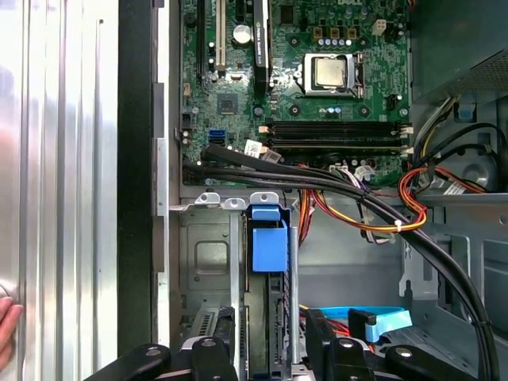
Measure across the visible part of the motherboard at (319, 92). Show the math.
True size ≈ 24.4 cm
Edges: (182, 92), (409, 92)
Size in the image = 409 − 182 = 227 px
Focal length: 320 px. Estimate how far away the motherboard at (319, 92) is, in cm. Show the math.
Distance = focal length × true size ÷ size in the image = 320 × 24.4 ÷ 227 = 34.4 cm
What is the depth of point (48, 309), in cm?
33.8
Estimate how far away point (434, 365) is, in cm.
9.6
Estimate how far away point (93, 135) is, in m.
0.344
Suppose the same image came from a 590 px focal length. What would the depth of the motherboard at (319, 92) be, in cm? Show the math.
Distance = focal length × true size ÷ size in the image = 590 × 24.4 ÷ 227 = 63.4 cm
